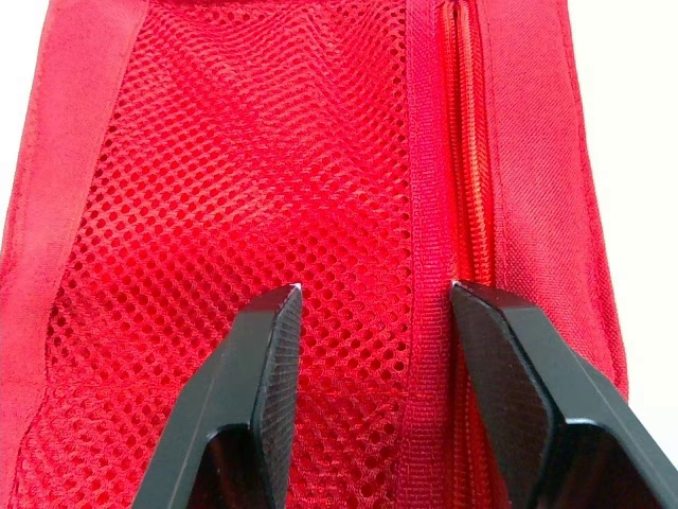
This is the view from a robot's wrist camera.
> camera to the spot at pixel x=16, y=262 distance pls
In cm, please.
11.9 cm from the camera.
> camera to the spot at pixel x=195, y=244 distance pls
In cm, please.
11.5 cm from the camera.
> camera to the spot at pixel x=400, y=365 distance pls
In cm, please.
9.6 cm from the camera.
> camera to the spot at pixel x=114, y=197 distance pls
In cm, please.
12.4 cm from the camera.
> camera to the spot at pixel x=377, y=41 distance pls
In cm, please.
12.2 cm from the camera.
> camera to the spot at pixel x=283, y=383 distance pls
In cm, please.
7.4 cm from the camera.
